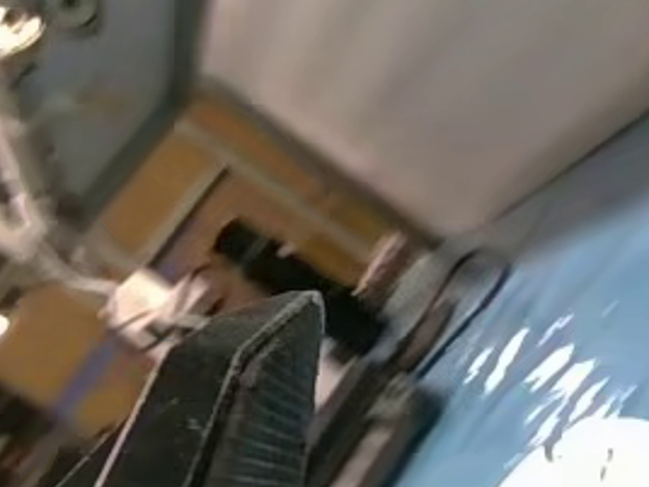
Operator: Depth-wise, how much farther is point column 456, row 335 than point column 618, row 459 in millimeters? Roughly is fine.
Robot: 797mm
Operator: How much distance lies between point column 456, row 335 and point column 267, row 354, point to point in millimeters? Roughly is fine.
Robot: 897mm
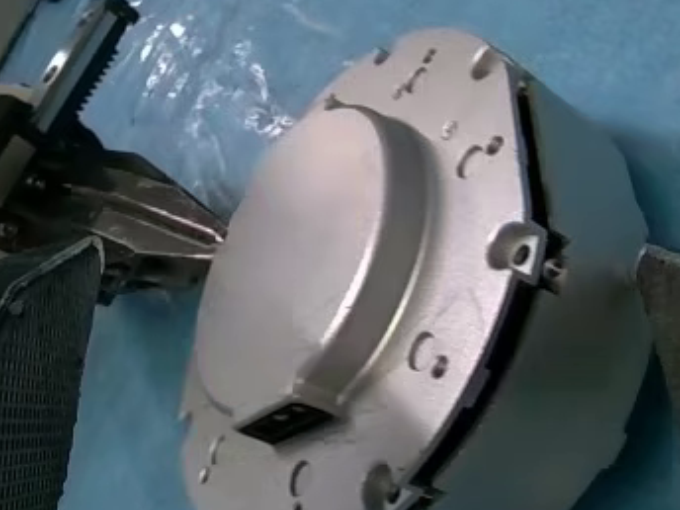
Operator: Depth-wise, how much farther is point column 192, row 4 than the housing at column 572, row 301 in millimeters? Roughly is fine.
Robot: 270mm
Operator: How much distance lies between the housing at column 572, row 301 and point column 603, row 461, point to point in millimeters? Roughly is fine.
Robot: 25mm
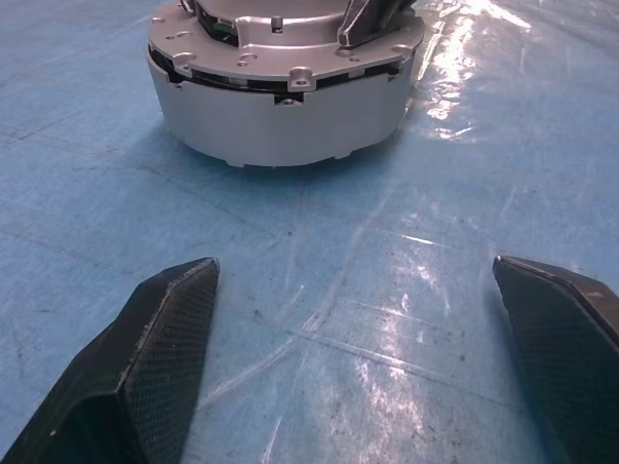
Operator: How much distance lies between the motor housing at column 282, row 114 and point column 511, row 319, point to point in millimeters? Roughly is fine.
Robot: 80mm
